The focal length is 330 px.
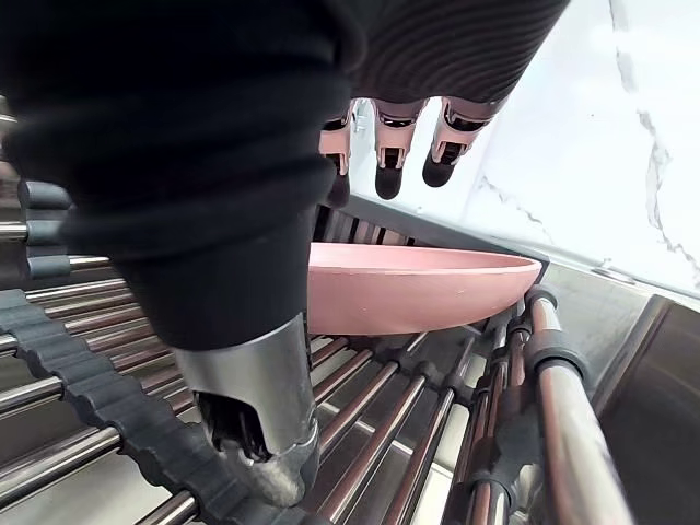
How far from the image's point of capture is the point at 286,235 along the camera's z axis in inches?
2.19

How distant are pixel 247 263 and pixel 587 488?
7.7 centimetres

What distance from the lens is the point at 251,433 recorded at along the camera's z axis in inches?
2.57

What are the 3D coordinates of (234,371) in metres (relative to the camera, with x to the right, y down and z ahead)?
(-0.020, 0.018, 0.060)

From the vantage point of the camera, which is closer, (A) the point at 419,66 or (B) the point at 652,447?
(A) the point at 419,66

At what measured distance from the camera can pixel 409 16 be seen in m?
0.06

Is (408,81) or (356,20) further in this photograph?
(408,81)

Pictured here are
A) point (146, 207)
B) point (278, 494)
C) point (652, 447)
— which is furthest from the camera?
point (652, 447)

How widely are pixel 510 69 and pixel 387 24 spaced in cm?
3.5

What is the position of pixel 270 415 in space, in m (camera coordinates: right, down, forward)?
(-0.014, 0.028, 0.066)

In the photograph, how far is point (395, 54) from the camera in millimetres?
72

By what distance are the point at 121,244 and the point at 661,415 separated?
0.689 feet

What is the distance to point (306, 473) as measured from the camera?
81mm

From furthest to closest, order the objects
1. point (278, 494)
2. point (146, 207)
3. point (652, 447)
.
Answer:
point (652, 447) > point (278, 494) > point (146, 207)

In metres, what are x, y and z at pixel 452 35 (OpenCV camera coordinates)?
(0.023, -0.049, 0.068)

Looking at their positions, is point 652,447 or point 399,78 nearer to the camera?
point 399,78

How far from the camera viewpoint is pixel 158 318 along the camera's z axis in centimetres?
5.7

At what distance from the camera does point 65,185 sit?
0.150 ft

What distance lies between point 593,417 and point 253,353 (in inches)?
3.46

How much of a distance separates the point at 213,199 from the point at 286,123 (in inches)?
0.60

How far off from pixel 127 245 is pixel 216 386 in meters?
0.03

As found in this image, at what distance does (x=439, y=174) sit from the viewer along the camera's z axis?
148mm

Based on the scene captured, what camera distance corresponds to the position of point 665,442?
0.14 m
